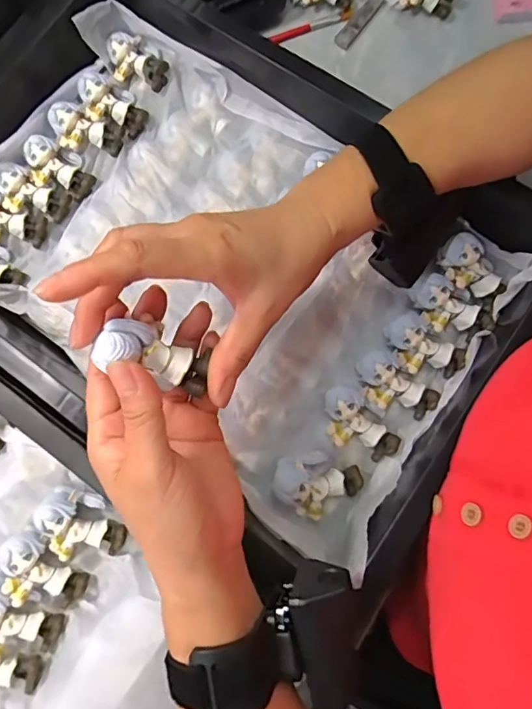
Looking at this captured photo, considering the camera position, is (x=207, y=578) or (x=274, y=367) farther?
(x=274, y=367)

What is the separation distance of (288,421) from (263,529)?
83 mm

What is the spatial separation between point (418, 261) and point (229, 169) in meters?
0.190

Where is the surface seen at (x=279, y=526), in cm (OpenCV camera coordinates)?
(0.9, 11.8, 35.5)

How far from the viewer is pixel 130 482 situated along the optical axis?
9.26 inches

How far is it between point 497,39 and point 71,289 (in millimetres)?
463

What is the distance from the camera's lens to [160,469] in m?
0.232

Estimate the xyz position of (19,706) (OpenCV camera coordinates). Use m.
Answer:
(-0.168, 0.238, 0.361)

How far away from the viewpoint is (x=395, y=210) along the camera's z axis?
11.54 inches

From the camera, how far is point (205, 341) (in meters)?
0.284

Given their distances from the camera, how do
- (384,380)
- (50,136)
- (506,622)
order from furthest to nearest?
(50,136), (384,380), (506,622)

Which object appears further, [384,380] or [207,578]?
[384,380]

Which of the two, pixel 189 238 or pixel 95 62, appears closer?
pixel 189 238

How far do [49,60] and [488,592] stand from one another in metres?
0.509

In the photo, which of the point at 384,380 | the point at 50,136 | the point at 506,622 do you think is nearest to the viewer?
the point at 506,622

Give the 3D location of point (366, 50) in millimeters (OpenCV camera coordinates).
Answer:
(96, -291, 456)

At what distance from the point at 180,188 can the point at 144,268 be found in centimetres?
22.0

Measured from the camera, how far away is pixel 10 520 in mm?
363

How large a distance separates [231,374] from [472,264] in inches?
8.70

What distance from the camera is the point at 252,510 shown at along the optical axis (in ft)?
1.163

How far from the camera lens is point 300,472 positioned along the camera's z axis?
359mm

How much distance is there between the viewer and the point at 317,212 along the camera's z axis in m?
0.287

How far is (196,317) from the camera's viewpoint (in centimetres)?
28.0
